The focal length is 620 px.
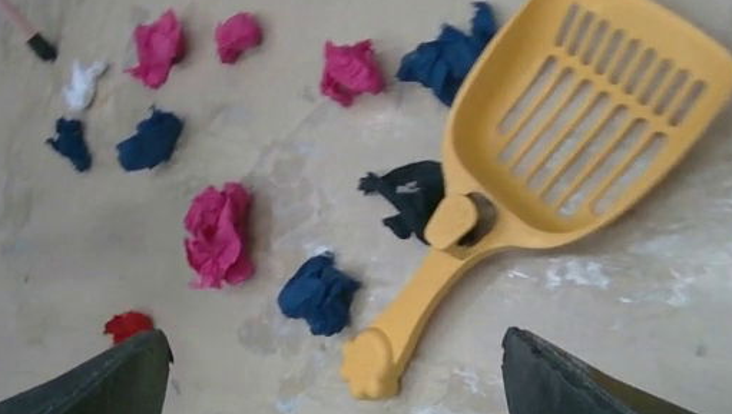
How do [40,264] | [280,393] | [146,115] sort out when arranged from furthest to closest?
1. [40,264]
2. [146,115]
3. [280,393]

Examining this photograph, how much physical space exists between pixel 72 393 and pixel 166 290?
398 mm

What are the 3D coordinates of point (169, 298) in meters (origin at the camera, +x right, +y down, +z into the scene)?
(-0.153, 0.072, 0.474)

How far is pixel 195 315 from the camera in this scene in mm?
455

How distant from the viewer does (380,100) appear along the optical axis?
385mm

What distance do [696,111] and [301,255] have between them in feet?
0.77

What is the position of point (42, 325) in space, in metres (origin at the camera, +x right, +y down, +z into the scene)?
(-0.317, 0.116, 0.584)

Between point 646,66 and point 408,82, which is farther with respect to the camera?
point 408,82

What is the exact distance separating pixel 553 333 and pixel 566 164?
8.3 cm

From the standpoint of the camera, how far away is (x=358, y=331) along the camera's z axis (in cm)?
36.8

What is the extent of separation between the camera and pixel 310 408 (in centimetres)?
37.9

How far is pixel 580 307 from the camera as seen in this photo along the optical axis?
0.30 m

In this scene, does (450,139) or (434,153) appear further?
(434,153)

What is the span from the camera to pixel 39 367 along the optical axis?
57.6 centimetres

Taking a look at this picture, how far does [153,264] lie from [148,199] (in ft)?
0.18

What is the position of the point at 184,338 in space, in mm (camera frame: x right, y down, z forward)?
(-138, 100, 459)

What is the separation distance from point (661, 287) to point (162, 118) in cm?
36.2

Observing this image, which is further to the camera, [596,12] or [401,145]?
[401,145]

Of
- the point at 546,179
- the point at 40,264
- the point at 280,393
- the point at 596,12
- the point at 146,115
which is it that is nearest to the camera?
the point at 596,12

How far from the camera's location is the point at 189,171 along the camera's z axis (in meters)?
0.48

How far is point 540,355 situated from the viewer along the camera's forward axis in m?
0.13

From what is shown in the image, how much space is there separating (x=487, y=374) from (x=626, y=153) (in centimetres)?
12.6

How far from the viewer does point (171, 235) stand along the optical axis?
48.6cm
